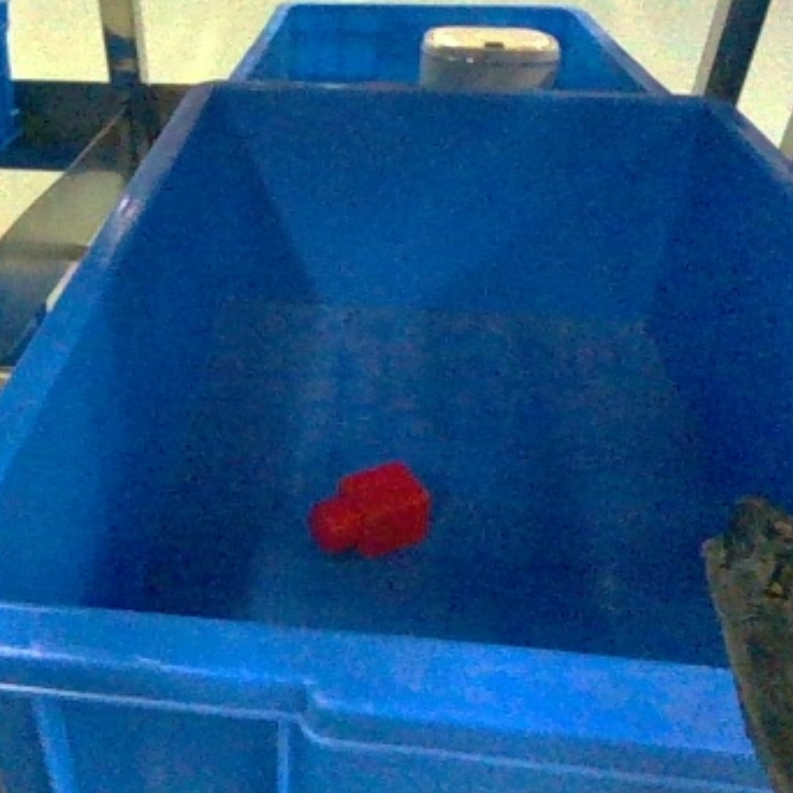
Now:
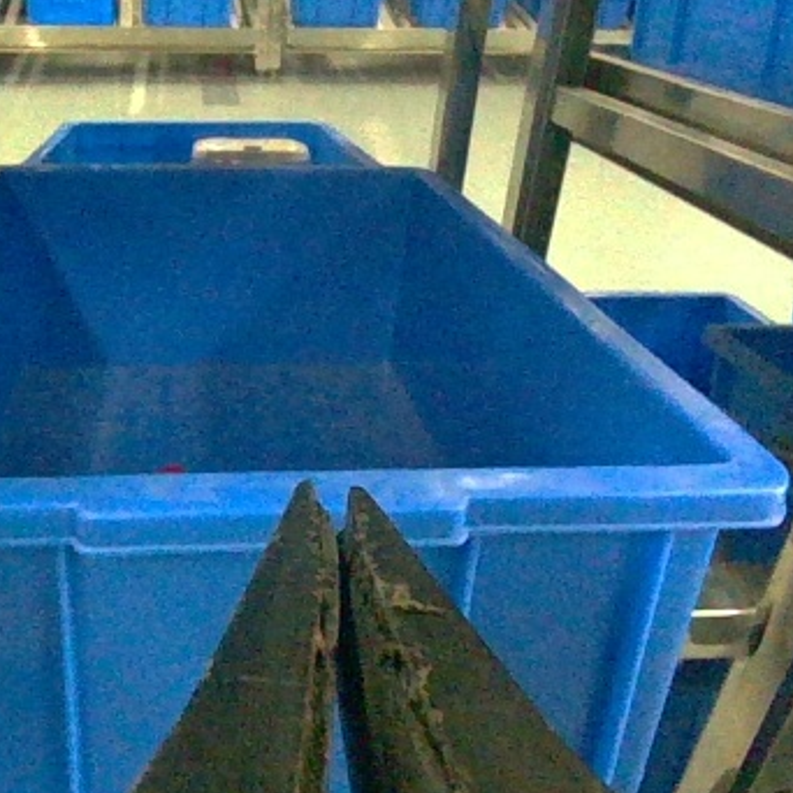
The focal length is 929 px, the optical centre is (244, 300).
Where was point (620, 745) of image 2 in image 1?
out of view
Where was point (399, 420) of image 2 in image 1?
[654, 403]
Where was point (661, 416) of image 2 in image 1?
out of view
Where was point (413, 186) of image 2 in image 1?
[701, 122]
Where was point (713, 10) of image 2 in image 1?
out of view
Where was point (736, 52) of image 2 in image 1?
out of view
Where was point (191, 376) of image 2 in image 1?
[411, 324]
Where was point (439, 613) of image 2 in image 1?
on the gripper
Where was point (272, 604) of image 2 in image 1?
on the gripper
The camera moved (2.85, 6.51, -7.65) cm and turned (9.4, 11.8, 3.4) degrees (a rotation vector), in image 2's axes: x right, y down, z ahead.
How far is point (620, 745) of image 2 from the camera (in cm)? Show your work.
In image 1: out of view, so can't triangulate
Estimated depth ~ 34.6 cm
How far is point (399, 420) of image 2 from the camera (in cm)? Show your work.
In image 1: (654, 403)
Lens distortion: small
With the camera's turn undone = (654, 403) rotated by (-9.4, -11.8, -3.4) degrees = (459, 531)
Parallax in y = 531 - 420 = 111 px
Pixels from centre = 531 - 300 = 231 px
Depth = (focal length * move down - pixels from centre * move ahead) / parallax = (929 * 6.51 - 231 * (-7.65)) / 111 = (6047.79 - (-1767.15)) / 111 = 7814.94 / 111 = 70.4 cm
